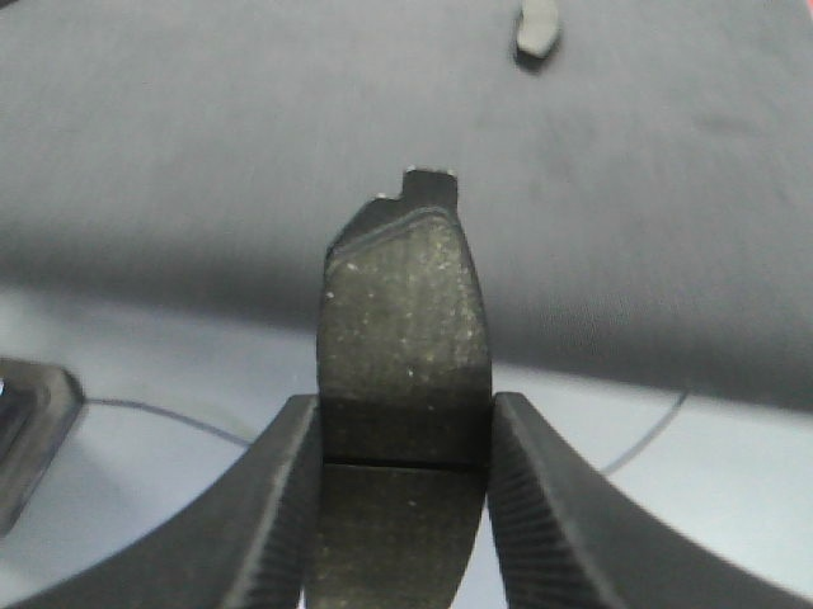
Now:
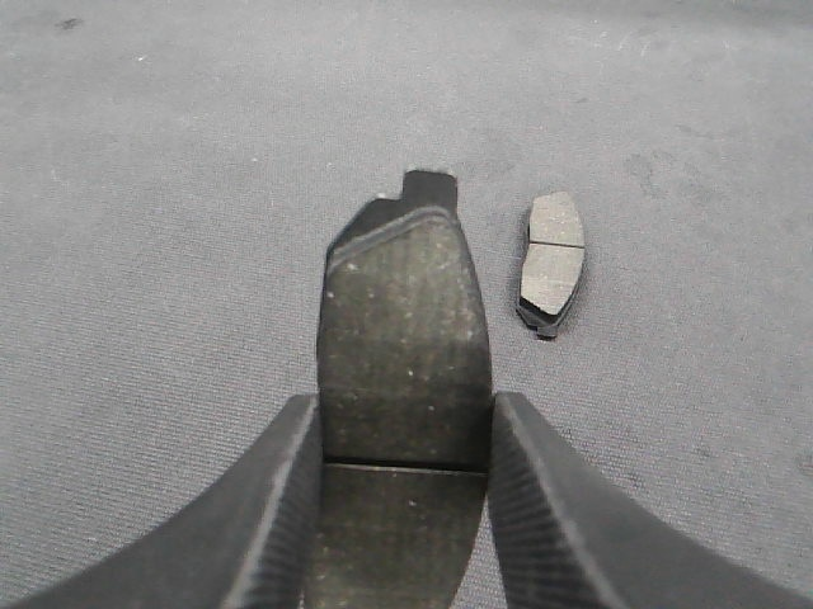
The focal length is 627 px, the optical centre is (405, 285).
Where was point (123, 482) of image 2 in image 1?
[259, 145]
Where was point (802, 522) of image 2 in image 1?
[699, 147]
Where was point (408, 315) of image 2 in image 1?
moved
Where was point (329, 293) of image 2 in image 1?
moved
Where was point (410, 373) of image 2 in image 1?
moved
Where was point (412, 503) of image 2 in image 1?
moved
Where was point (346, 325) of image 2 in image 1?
moved
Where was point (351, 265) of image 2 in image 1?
moved
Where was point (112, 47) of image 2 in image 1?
out of view
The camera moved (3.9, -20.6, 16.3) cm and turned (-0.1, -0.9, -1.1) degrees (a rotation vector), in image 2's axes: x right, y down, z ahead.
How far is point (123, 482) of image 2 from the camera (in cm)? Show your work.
Match in image 1: (259, 145)
Lens distortion: small
With the camera's turn undone = (259, 145) rotated by (0.1, 0.9, 1.1) degrees = (272, 142)
Parallax in y = 142 - 482 = -340 px
Pixels from centre = 142 - 285 = -143 px
Depth = (focal length * move down - pixels from centre * move ahead) / parallax = (627 * (-20.6) - (-143) * 16.3) / (-340) = (-12916.2 - (-2330.9)) / (-340) = -10585.3 / (-340) = 31.1 cm
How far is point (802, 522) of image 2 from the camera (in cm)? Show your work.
Match in image 1: (699, 147)
Lens distortion: small
With the camera's turn undone = (699, 147) rotated by (0.1, 0.9, 1.1) degrees = (714, 151)
Parallax in y = 151 - 522 = -371 px
Pixels from centre = 151 - 285 = -134 px
Depth = (focal length * move down - pixels from centre * move ahead) / parallax = (627 * (-20.6) - (-134) * 16.3) / (-371) = (-12916.2 - (-2184.2)) / (-371) = -10732 / (-371) = 28.9 cm
